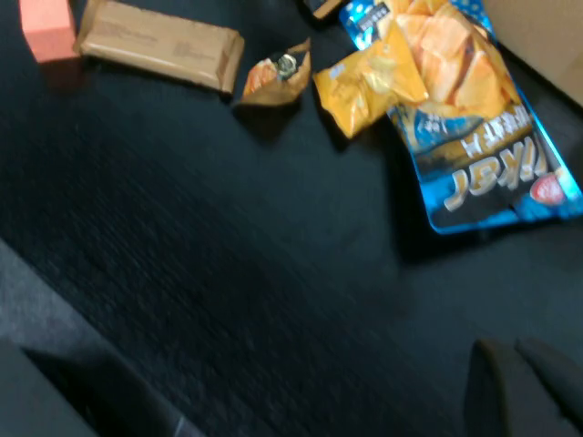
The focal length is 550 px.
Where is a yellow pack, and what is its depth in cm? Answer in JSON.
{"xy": [377, 77], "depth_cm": 44.7}
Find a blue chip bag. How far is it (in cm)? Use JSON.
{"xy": [490, 168], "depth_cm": 42.1}
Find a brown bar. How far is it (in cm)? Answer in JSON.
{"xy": [201, 54], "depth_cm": 46.5}
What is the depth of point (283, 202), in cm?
43.8
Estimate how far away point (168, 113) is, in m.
0.457
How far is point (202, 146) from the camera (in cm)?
44.9
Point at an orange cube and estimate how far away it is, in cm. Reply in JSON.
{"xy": [47, 20], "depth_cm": 44.3}
